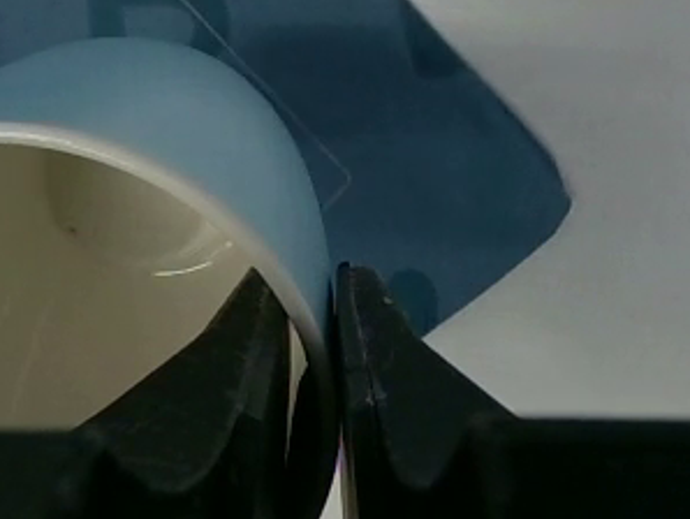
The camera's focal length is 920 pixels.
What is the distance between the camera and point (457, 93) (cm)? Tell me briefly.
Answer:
It's 25.9 cm away.
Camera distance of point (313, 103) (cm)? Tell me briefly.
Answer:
The depth is 26.4 cm.
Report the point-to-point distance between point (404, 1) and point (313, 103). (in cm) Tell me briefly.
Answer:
My estimate is 3.9 cm.
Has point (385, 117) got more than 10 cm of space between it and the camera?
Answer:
Yes
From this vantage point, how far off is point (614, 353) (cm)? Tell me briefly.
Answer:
Depth: 28.3 cm.
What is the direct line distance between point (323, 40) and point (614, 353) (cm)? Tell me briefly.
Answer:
My estimate is 12.8 cm.
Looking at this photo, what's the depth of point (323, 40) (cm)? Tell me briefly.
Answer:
It's roughly 25.7 cm from the lens.
